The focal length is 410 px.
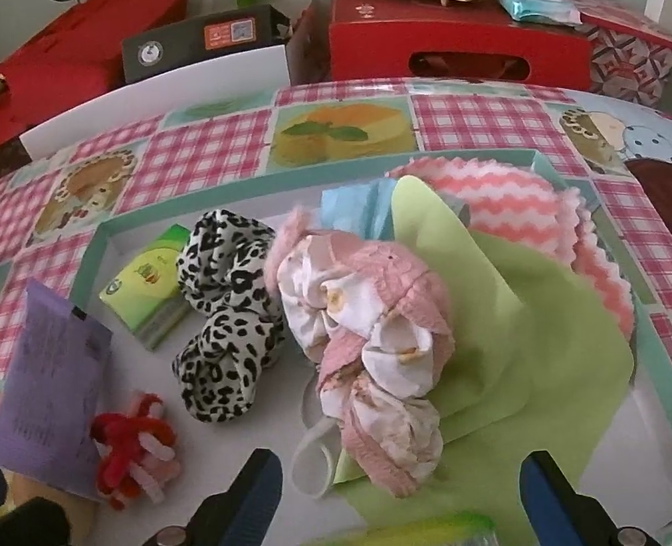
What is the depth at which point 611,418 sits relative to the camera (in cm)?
14.6

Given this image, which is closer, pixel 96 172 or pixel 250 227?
pixel 250 227

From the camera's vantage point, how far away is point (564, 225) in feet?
0.61

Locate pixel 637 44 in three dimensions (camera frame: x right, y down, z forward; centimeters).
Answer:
(41.8, -37.5, 41.9)

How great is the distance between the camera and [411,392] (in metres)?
0.12

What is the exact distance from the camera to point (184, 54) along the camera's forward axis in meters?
0.41

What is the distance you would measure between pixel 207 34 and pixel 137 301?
14.13 inches

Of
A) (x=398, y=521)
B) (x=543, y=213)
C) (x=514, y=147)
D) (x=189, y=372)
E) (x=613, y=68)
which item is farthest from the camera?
(x=613, y=68)

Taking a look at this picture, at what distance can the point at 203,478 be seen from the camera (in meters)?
0.16

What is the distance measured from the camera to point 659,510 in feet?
0.37

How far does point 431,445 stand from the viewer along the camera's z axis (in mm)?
123

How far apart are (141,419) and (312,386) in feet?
0.26

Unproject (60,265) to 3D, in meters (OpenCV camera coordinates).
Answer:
(-0.225, -0.018, 0.278)

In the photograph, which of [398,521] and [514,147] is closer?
[398,521]

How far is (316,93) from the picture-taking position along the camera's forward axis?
1.215 feet

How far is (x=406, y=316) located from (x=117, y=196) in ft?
0.99

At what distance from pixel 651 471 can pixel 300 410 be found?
0.16 metres

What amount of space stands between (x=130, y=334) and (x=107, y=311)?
3.1 cm

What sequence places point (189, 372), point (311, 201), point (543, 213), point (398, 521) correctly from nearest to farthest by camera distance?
point (398, 521)
point (189, 372)
point (543, 213)
point (311, 201)

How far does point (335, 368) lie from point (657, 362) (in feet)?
0.48

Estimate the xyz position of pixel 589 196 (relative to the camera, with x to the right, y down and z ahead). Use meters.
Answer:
(0.177, -0.063, 0.250)

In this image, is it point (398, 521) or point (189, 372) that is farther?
point (189, 372)

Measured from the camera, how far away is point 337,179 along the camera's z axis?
0.25 metres
